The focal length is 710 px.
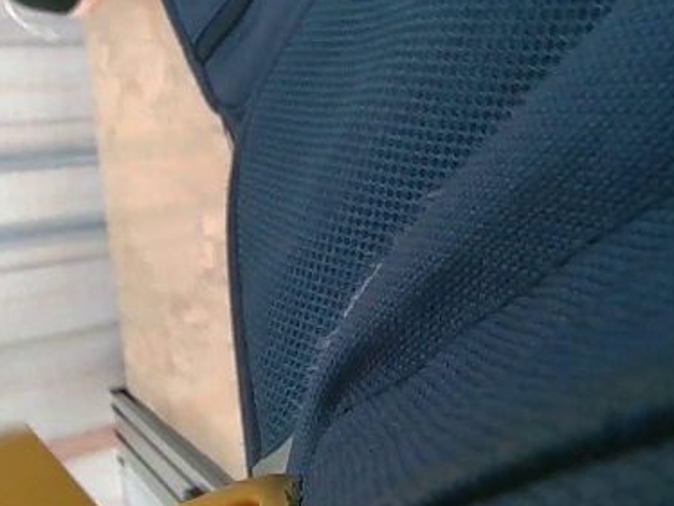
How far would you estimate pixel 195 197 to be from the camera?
0.464 meters

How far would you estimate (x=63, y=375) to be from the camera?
71.2 cm

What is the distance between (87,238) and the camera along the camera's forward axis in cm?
70.8

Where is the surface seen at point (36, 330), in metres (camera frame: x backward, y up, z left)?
(-0.692, -0.077, 0.299)

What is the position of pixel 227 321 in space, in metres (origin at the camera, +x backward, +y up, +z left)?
(-0.455, -0.044, 0.071)

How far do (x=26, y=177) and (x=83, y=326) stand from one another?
0.531ft

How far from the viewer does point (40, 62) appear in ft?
2.175

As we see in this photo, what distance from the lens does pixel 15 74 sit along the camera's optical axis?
0.652 metres

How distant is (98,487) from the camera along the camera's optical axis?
74.7 centimetres

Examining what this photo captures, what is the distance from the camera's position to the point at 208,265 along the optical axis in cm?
46.5

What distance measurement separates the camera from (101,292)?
723mm

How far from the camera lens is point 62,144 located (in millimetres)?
683

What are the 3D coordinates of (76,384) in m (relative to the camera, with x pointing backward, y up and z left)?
(-0.720, -0.136, 0.270)
